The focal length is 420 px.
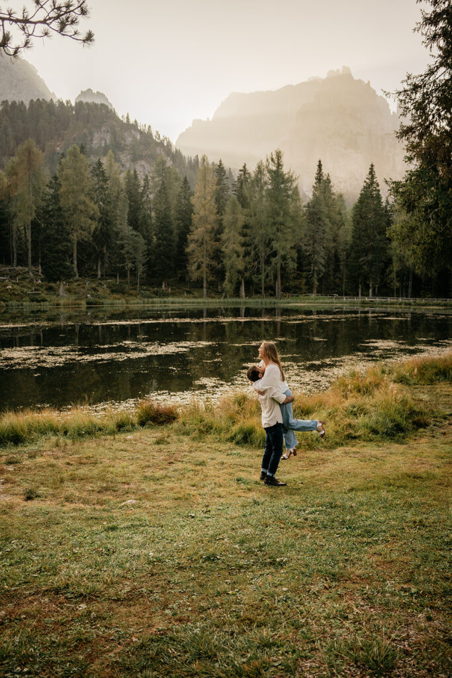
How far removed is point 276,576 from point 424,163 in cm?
1799

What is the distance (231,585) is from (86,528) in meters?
2.31

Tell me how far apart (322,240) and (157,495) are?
71.7m

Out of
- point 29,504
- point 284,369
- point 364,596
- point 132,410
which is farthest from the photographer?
point 284,369

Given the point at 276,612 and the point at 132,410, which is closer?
the point at 276,612

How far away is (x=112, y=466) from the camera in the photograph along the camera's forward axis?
813 cm

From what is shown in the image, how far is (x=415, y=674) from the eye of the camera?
2807 millimetres

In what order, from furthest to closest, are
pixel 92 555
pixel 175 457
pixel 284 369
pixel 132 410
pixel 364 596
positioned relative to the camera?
pixel 284 369 → pixel 132 410 → pixel 175 457 → pixel 92 555 → pixel 364 596

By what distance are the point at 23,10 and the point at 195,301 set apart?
59794 millimetres

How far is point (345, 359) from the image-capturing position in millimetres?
21969

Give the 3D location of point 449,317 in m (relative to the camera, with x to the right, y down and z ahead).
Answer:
(23.80, -2.29, 44.69)

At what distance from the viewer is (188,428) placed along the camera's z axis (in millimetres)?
11047

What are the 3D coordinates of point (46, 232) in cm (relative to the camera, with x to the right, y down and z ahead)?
(-2560, -1526, 5997)

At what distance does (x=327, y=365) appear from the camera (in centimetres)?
2038

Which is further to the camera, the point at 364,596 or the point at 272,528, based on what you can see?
the point at 272,528

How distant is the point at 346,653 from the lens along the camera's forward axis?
3.05m

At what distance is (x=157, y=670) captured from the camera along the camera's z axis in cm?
301

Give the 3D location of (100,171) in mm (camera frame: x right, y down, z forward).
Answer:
(-23816, -31775, 79562)

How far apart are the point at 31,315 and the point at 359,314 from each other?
123 feet

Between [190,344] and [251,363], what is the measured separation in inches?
297

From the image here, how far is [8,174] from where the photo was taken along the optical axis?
7494cm

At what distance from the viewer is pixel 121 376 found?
18.4 metres

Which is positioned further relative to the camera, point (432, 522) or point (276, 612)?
point (432, 522)
